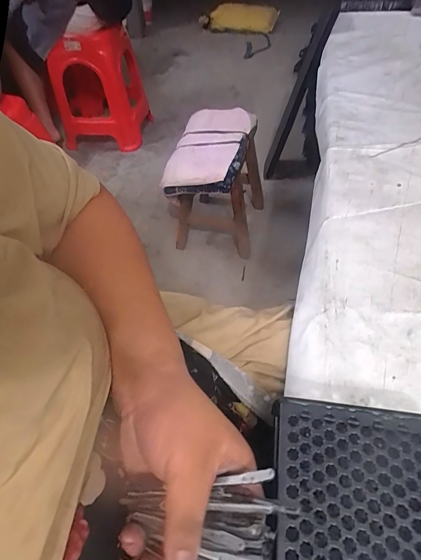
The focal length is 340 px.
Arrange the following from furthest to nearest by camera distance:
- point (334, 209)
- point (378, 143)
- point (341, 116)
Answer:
point (341, 116), point (378, 143), point (334, 209)

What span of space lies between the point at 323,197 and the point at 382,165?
0.126 metres

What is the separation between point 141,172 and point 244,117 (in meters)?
0.650

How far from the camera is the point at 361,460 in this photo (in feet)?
0.810

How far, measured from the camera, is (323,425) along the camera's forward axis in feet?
0.859

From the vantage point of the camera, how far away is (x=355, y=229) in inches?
19.37

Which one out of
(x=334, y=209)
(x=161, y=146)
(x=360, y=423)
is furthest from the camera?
(x=161, y=146)

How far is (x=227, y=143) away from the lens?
945mm

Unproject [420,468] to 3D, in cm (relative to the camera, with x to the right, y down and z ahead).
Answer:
(14.8, 13.3, 24.3)

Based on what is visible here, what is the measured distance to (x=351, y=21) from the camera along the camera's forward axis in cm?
105.4

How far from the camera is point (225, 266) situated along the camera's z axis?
119.0cm

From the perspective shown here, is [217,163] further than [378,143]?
Yes

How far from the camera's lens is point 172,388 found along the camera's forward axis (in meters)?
0.241

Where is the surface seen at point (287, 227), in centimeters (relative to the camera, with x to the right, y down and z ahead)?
(29.4, -20.0, 131.8)

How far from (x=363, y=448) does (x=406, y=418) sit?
1.67 inches

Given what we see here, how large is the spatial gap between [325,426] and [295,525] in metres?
0.069

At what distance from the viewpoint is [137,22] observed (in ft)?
6.671

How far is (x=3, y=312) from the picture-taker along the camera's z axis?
185mm

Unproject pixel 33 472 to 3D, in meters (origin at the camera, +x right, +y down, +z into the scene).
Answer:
(-0.097, 0.106, 0.189)

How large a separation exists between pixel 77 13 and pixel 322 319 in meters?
1.410

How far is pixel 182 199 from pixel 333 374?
820 mm

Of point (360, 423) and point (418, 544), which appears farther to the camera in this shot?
point (360, 423)

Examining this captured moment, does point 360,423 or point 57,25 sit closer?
point 360,423
